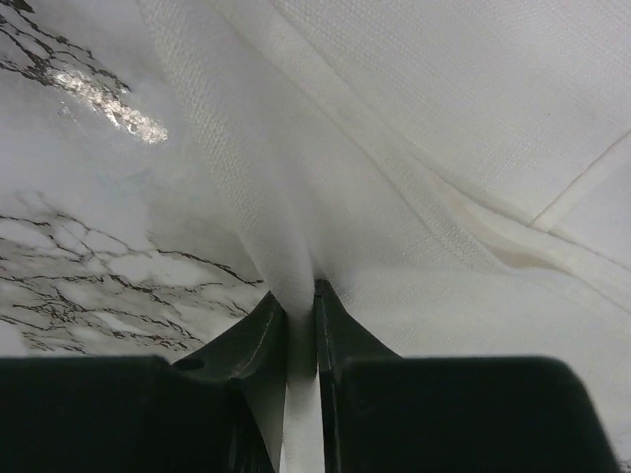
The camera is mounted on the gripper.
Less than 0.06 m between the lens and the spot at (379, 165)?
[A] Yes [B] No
[B] No

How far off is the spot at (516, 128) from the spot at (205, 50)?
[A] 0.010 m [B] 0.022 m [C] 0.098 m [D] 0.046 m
[C] 0.098 m

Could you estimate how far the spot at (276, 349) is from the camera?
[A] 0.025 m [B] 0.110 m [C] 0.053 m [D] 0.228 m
[B] 0.110 m

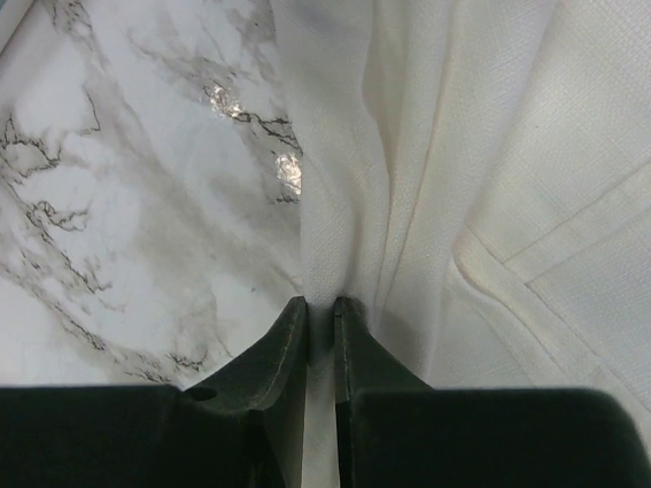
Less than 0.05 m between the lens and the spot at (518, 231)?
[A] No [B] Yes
[A] No

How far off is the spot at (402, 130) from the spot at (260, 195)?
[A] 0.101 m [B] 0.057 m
[B] 0.057 m

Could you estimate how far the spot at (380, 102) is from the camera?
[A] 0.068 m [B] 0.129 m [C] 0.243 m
[B] 0.129 m

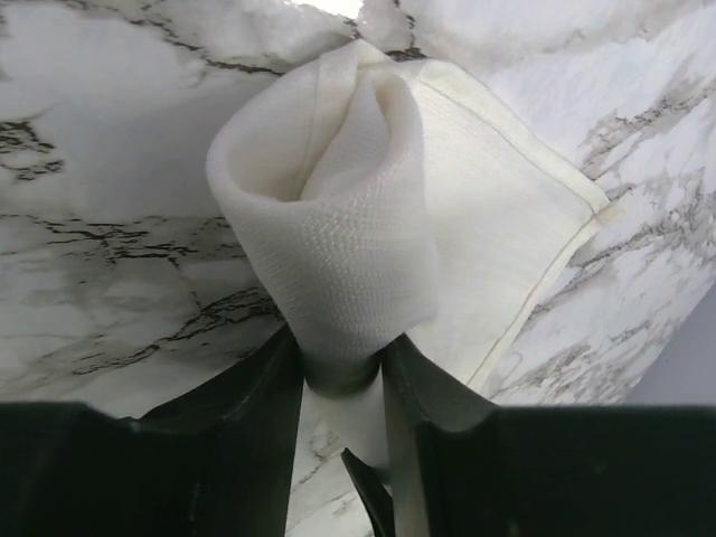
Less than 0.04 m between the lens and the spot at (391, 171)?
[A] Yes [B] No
[B] No

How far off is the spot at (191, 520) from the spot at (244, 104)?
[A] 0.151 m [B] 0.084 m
[B] 0.084 m

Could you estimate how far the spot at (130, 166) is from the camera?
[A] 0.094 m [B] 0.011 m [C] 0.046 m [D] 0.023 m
[A] 0.094 m

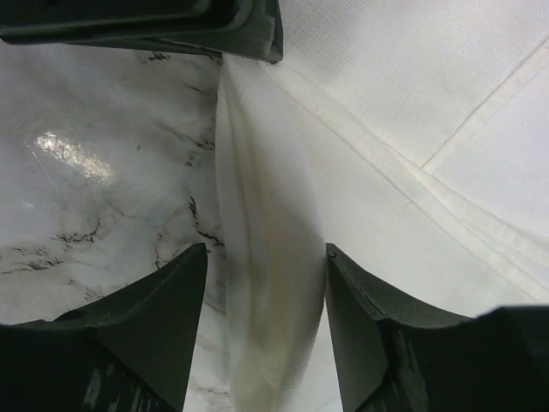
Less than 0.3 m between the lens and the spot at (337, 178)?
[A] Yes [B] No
[A] Yes

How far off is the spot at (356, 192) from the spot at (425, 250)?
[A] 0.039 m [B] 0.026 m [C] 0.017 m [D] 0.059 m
[D] 0.059 m

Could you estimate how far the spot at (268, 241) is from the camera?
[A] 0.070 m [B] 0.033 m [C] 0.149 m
[C] 0.149 m

